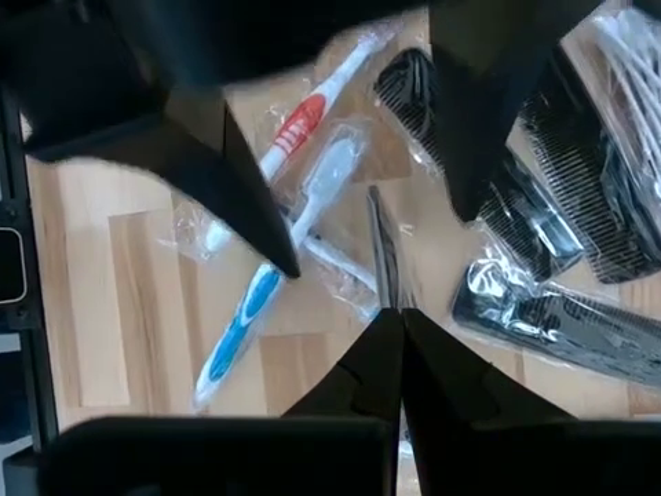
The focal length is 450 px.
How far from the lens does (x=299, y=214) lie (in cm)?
22.3

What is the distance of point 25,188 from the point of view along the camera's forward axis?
28.2 centimetres

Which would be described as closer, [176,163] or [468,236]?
[176,163]

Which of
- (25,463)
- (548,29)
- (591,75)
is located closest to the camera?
(548,29)

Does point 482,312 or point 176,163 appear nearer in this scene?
point 176,163

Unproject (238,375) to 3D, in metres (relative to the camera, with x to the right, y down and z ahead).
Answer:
(-0.049, 0.069, 0.245)

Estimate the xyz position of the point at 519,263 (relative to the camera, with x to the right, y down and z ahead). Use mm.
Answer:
(87, 7, 200)

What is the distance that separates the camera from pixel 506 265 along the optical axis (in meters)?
0.20

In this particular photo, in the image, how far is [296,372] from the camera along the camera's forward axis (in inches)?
9.24

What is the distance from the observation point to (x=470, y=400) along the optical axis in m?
0.06

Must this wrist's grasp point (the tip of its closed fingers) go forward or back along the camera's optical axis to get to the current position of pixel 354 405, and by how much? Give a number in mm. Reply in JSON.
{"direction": "back", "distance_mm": 47}

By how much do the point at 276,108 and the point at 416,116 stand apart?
0.238 feet

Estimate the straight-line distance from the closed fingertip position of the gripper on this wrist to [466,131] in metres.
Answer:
0.05

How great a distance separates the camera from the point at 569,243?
0.632 feet

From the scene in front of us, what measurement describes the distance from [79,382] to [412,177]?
231 millimetres

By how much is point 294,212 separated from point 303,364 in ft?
0.26

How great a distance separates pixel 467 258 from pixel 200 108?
143mm

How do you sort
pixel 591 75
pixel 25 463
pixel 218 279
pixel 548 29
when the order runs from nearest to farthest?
pixel 548 29, pixel 591 75, pixel 218 279, pixel 25 463

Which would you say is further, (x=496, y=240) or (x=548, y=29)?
(x=496, y=240)

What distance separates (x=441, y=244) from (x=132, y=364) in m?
0.19

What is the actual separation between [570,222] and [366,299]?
10.0 centimetres

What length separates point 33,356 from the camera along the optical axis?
28.6 cm

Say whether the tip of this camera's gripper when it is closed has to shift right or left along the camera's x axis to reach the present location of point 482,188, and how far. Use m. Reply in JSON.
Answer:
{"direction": "right", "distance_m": 0.027}

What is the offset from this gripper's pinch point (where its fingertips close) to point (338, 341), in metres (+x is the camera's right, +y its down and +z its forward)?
(-0.013, 0.028, 0.119)

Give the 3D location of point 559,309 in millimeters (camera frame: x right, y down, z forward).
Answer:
(104, 28, 195)

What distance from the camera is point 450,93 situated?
0.12 m

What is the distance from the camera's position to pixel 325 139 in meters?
0.23
